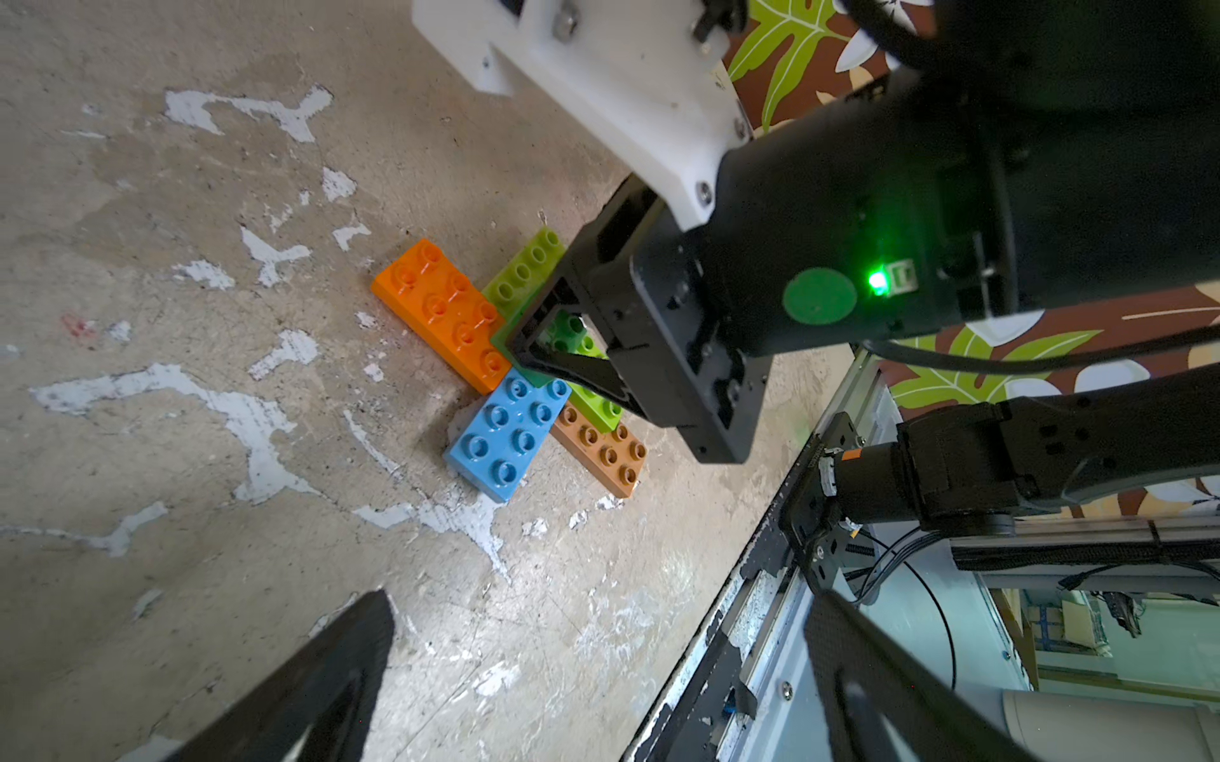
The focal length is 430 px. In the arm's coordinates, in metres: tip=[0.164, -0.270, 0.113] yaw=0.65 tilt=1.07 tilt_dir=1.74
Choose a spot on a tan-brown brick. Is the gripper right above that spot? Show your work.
Tan-brown brick: at (603, 456)
Spot straight below the gripper: (433, 601)
Offset right in the picture ≈ 0.075 m
Offset up in the picture ≈ 0.065 m
Picture right, in the arm's axes = (cos(yaw), sin(yaw)) = (cos(0.65), sin(0.65)) = (0.796, 0.605)
Picture up, in the arm's axes = (-sin(yaw), cos(yaw)) = (-0.605, 0.796)
Move = offset right × picture right + offset up × picture up = 0.075 × (0.796, 0.605) + 0.065 × (-0.605, 0.796) = (0.020, 0.097) m
Goal = tip + move = (0.164, -0.270) + (0.020, 0.097) = (0.184, -0.173) m
Length of the move = √(0.020² + 0.097²) = 0.099 m
Lined up (within 0.02 m)? 0.099 ≥ 0.02, so no
